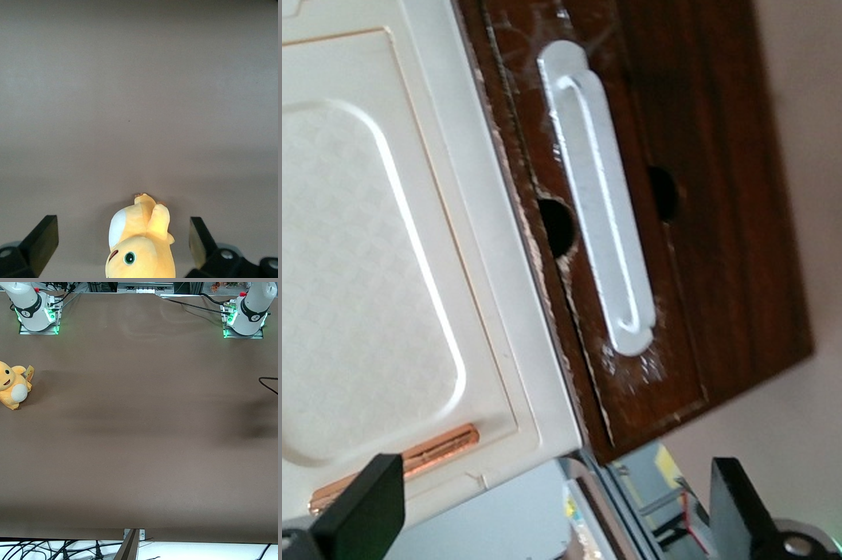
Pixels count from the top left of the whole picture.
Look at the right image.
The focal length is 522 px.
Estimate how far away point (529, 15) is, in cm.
31.4
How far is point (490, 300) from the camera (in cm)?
34.6
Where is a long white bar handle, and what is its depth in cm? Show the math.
Pixel: (595, 241)
Edge pixels: (561, 41), (642, 352)
Span in the image = √((642 - 561)² + (352 - 41)²) = 321 px
Actual span ≈ 21.4 cm
Distance = focal length · actual span / span in the image = 522 · 21.4 / 321 = 34.8 cm
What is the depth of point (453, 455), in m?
0.348
